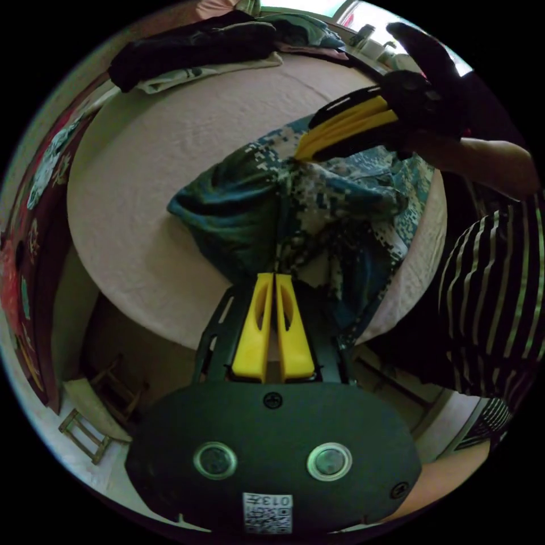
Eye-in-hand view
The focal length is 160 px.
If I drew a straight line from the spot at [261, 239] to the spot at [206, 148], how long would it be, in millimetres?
119

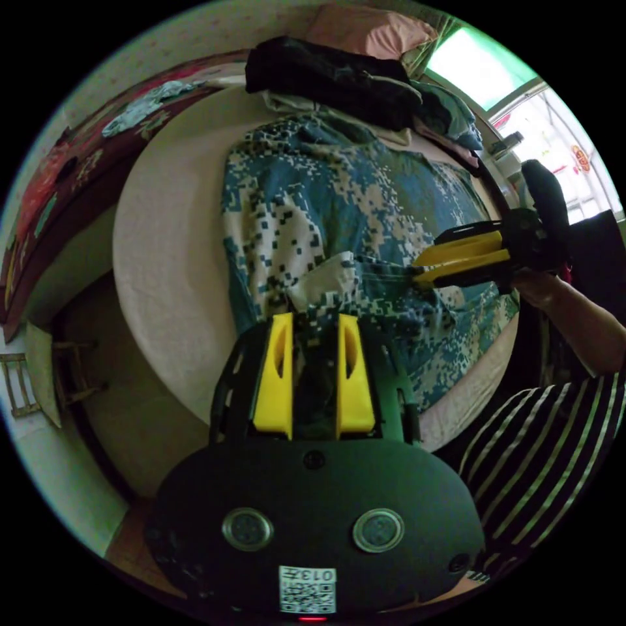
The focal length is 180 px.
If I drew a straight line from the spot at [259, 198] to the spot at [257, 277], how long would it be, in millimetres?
75

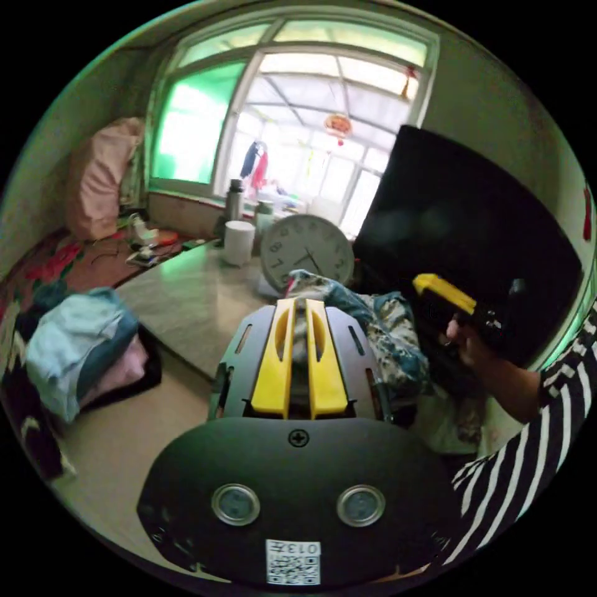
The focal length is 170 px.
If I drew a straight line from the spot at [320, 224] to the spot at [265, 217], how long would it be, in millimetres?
186

